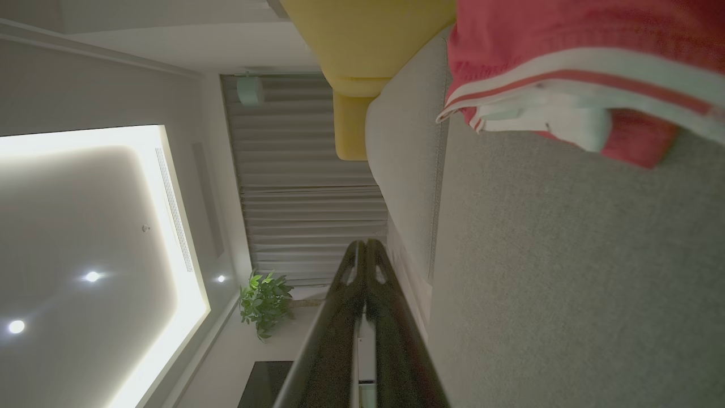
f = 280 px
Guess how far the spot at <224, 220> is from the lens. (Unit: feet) Estimated at 12.6 ft.
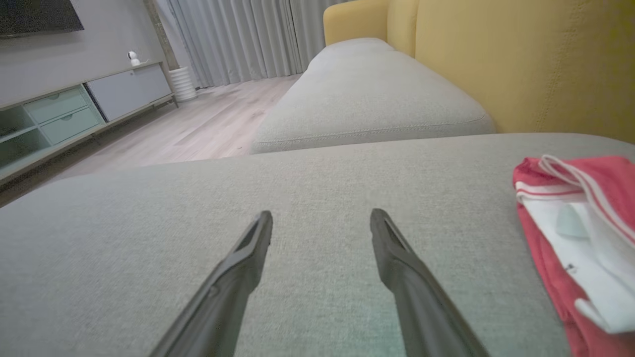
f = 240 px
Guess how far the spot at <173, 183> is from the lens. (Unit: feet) Estimated at 1.1 ft.
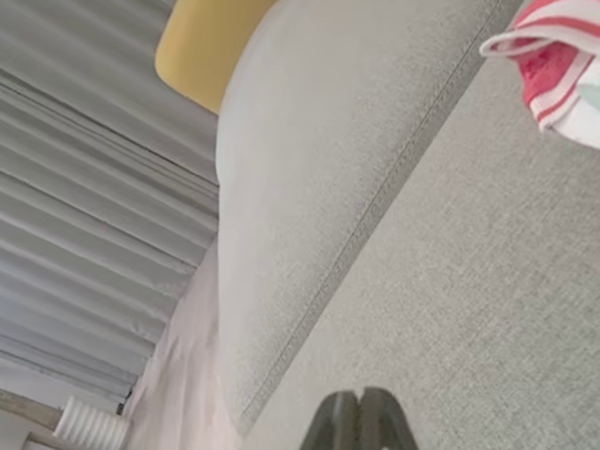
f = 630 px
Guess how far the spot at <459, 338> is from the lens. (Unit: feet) Estimated at 0.8 ft.
